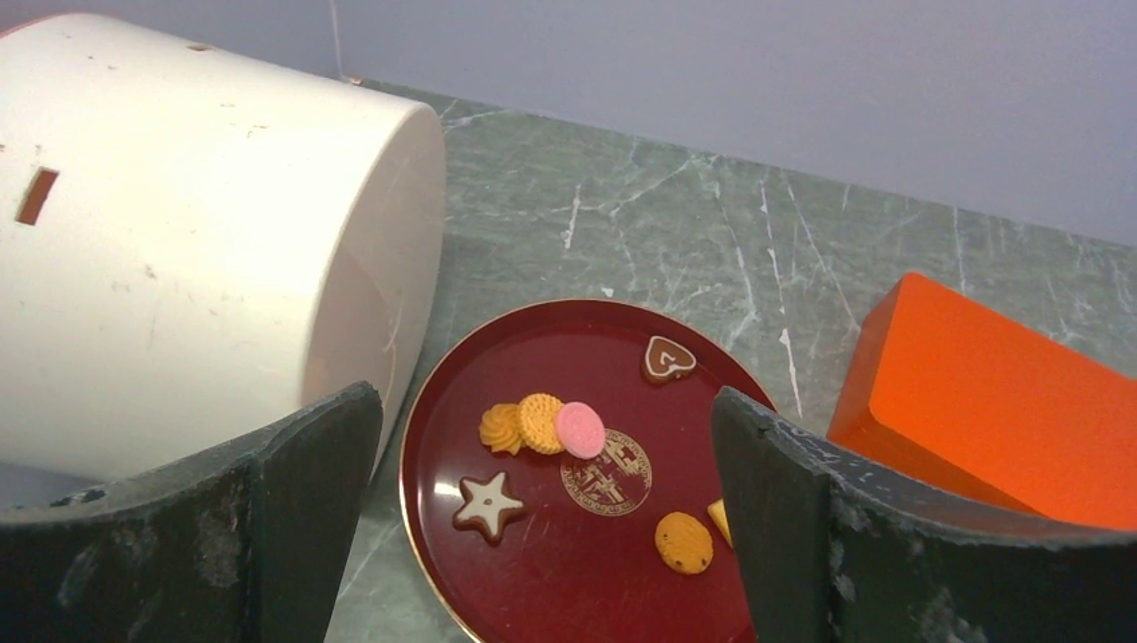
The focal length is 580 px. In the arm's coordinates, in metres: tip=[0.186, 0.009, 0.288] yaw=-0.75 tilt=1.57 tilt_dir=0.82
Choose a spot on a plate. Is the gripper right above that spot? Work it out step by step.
Plate: at (574, 583)
Where the gripper would land: (472, 622)
Offset right in the picture ≈ 0.065 m
Offset up in the picture ≈ 0.029 m
Picture right, in the arm's axes = (cos(yaw), sin(yaw)) = (cos(-0.75), sin(-0.75)) = (0.732, -0.682)
Picture up, in the arm's axes = (-sin(yaw), cos(yaw)) = (0.682, 0.732)
Move = offset right × picture right + offset up × picture up = 0.065 × (0.732, -0.682) + 0.029 × (0.682, 0.732) = (0.067, -0.023) m
New position = tip + move = (0.186, 0.009) + (0.067, -0.023) = (0.253, -0.014) m
Length of the move = √(0.067² + (-0.023)²) = 0.071 m
Lined up (within 0.02 m)? 0.071 ≥ 0.02, so no
